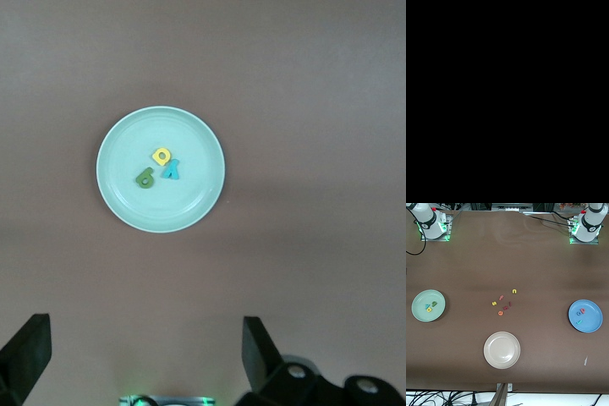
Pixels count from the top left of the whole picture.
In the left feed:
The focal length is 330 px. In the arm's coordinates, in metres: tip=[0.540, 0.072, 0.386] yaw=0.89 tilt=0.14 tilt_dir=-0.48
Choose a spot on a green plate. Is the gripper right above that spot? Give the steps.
Green plate: at (124, 169)
Where the gripper would land: (155, 181)
Offset right in the image ~ -0.050 m
Offset up in the image ~ 0.022 m
Image right, in the arm's axes = (cos(yaw), sin(yaw)) = (cos(0.89), sin(0.89)) = (0.629, 0.777)
Image up, in the arm's axes = (-sin(yaw), cos(yaw)) = (-0.777, 0.629)
Move = offset right * image right + offset up * image up = -0.050 * (0.629, 0.777) + 0.022 * (-0.777, 0.629) = (-0.049, -0.025) m
Target = tip + move = (0.540, 0.072) + (-0.049, -0.025) = (0.491, 0.047) m
Length of the move = sqrt((-0.049)**2 + (-0.025)**2) = 0.055 m
Lined up (within 0.02 m)? 0.055 >= 0.02, so no
